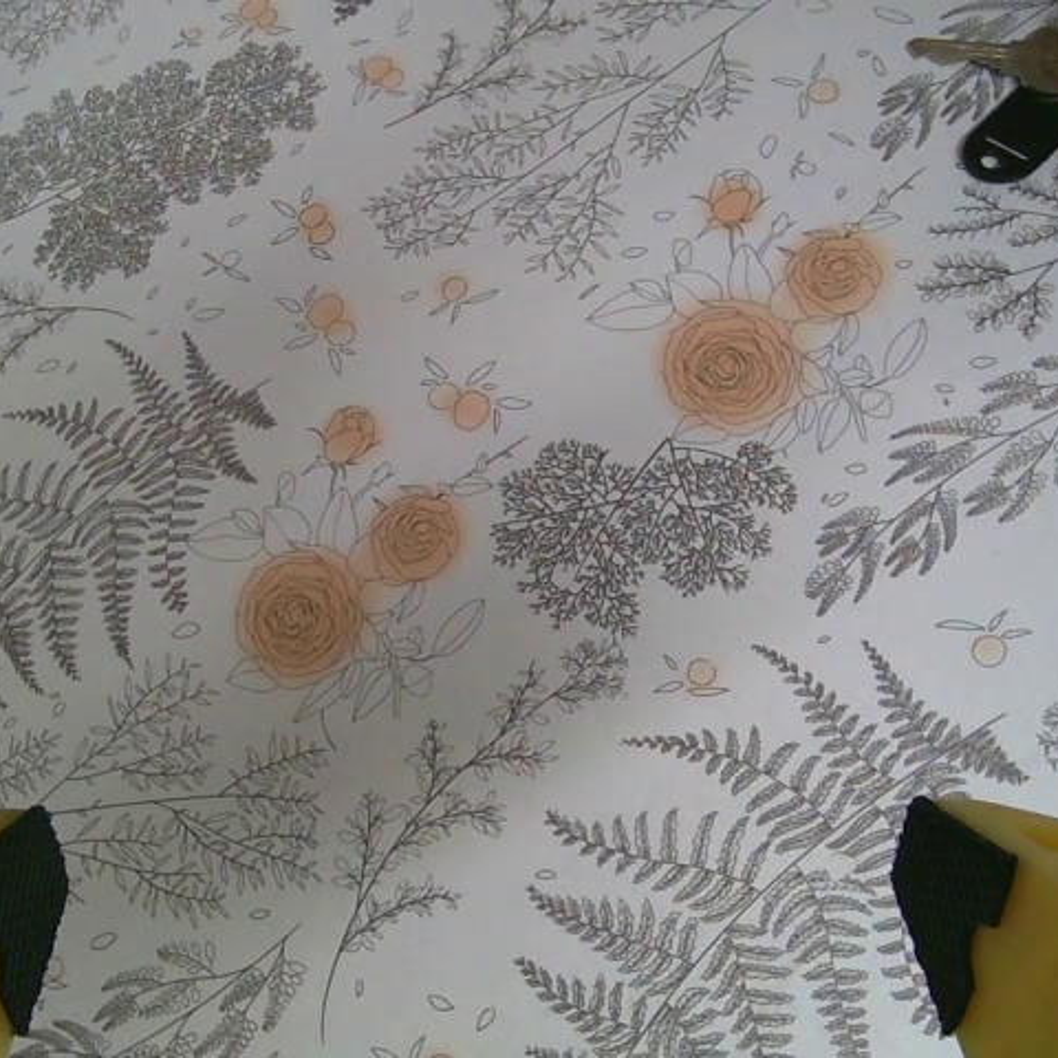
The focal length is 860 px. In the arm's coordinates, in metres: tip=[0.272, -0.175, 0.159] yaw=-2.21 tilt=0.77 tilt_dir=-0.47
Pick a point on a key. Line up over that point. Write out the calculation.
Key: pixel (1039, 56)
Going straight down, the gripper lands at: (561, 815)
Offset right in the picture ≈ 0.157 m
Offset up in the picture ≈ 0.218 m
Picture right, in the arm's axes = (cos(yaw), sin(yaw)) = (cos(-2.21), sin(-2.21)) = (-0.597, -0.803)
Picture up, in the arm's axes = (-sin(yaw), cos(yaw)) = (0.803, -0.597)
Move = offset right * picture right + offset up * picture up = 0.157 * (-0.597, -0.803) + 0.218 * (0.803, -0.597) = (0.081, -0.256) m
New position = tip + move = (0.272, -0.175) + (0.081, -0.256) = (0.353, -0.431) m
Distance to move = sqrt(0.081^2 + (-0.256)^2) = 0.269 m
Lined up to begin with (within 0.02 m)? 0.269 >= 0.02, so no
